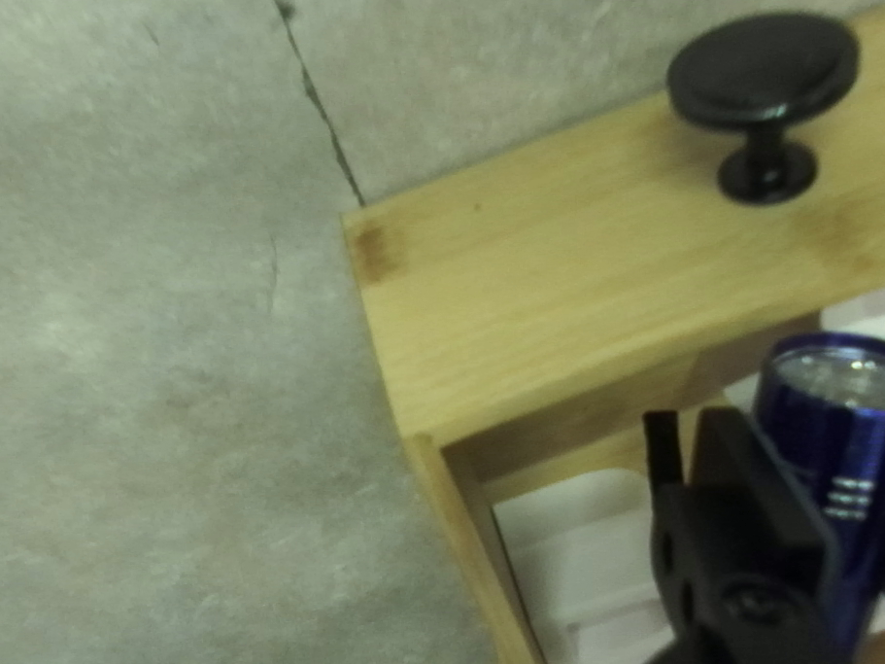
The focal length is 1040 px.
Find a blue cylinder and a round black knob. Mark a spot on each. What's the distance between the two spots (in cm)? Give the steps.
Blue cylinder: pixel (854, 393), depth ≈ 14.9 cm
Round black knob: pixel (764, 72), depth ≈ 16.4 cm
Difference in the image plane ≈ 5.2 cm
Depth difference = 16.4 - 14.9 = 1.5 cm
Straight-line distance = √(difference in the image plane² + depth difference²) = √(5.2² + 1.5²) = 5.4 cm
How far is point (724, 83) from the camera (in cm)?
16.5
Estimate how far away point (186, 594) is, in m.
0.32
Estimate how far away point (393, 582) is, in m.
0.33
